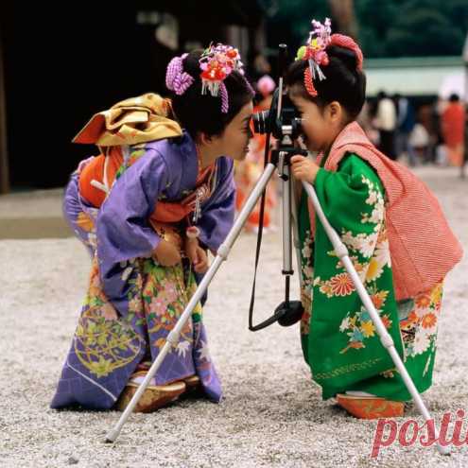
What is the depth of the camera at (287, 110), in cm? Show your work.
Edges: (276, 87), (276, 138)
Actual size ~ 14.8 cm
Apparent size = 138 - 87 = 51 px
Focal length ~ 870 px
Depth = focal length * actual size / apparent size = 870 * 14.8 / 51 = 252.5 cm
